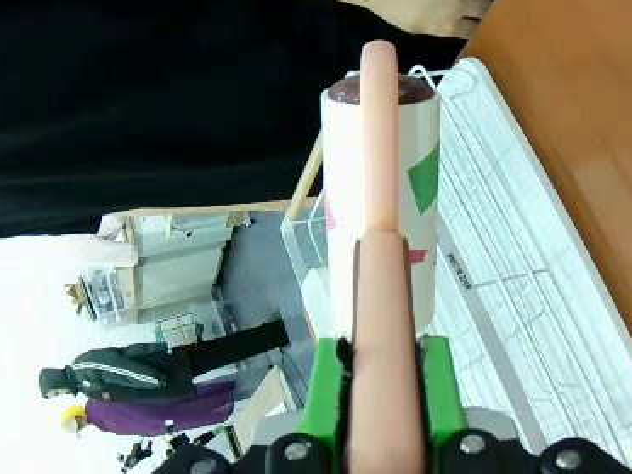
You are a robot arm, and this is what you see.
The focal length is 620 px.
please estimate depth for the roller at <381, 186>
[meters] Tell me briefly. About 0.180 m from the camera.
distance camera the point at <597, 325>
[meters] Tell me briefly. Approximately 0.475 m.
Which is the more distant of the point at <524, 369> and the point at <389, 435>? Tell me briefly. It's the point at <524, 369>.
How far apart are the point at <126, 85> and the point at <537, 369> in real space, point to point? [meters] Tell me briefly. 0.469 m or so.
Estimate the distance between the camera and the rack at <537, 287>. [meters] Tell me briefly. It's about 0.536 m away.
